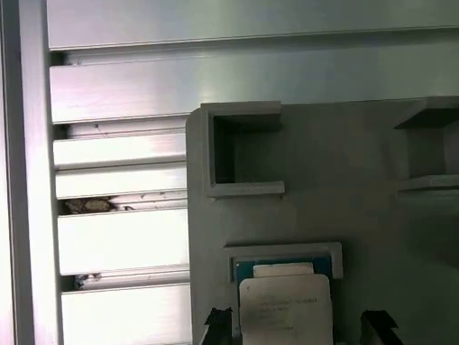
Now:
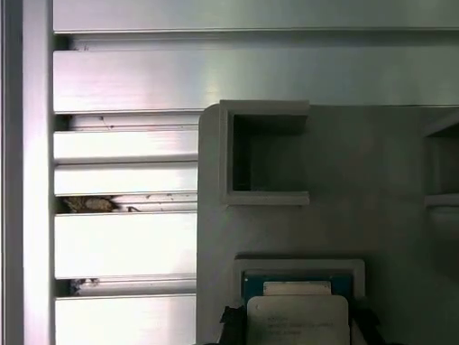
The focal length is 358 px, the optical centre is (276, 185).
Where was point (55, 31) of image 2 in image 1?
[50, 48]
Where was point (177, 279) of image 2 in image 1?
[172, 270]
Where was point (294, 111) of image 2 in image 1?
[267, 110]
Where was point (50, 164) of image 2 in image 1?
[51, 170]
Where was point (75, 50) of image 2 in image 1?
[69, 64]
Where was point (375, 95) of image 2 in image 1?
[346, 92]
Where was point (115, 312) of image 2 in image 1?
[117, 303]
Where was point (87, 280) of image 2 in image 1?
[89, 276]
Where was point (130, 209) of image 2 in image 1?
[126, 208]
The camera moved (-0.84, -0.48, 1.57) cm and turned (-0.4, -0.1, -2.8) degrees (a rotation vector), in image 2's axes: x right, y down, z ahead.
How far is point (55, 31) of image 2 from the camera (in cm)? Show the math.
In image 1: (50, 48)
Lens distortion: small
With the camera's turn undone = (50, 48) rotated by (0.4, 0.1, 2.8) degrees = (57, 34)
Disparity in y = 34 - 31 = 3 px, too small to triangulate
Estimated depth: about 17.2 cm
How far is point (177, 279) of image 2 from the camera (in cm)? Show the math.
In image 1: (172, 270)
Lens distortion: small
With the camera's turn undone = (172, 270) rotated by (0.4, 0.1, 2.8) degrees = (169, 262)
Disparity in y = 262 - 279 = -17 px
Pixels from centre = 262 - 185 = 77 px
Depth = (focal length * move down - pixels from centre * move ahead) / disparity = (358 * (-0.48) - 77 * 1.57) / (-17) = (-171.84 - 120.89) / (-17) = -292.73 / (-17) = 17.2 cm
